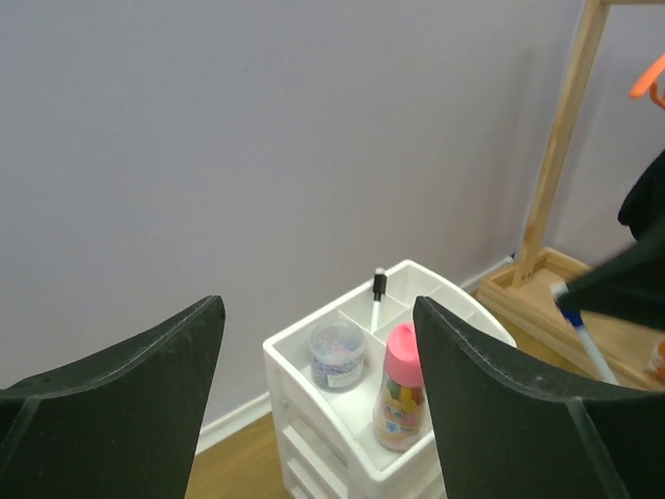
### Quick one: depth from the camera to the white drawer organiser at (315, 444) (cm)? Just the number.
44.9

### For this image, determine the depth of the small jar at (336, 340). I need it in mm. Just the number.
437

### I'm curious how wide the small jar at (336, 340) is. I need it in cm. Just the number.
5.3

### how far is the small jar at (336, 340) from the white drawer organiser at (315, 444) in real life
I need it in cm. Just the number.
12.1

